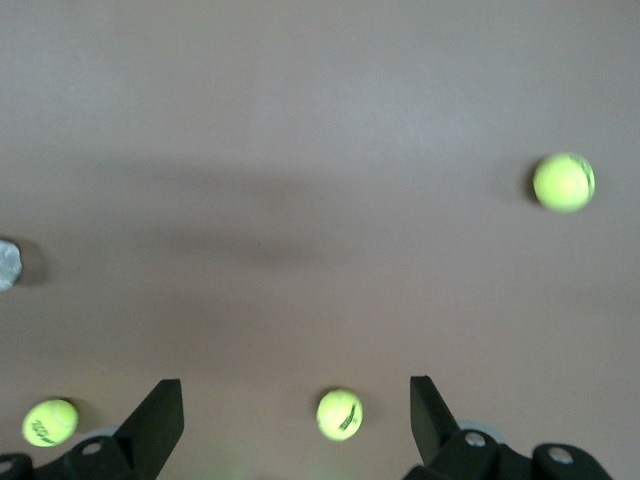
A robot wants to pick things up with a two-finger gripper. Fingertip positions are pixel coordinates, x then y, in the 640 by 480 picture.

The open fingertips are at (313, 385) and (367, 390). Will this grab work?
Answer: No

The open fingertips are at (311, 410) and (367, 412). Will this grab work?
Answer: Yes

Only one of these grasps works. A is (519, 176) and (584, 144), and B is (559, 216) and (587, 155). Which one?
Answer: B

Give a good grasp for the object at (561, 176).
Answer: [[547, 214], [570, 147]]

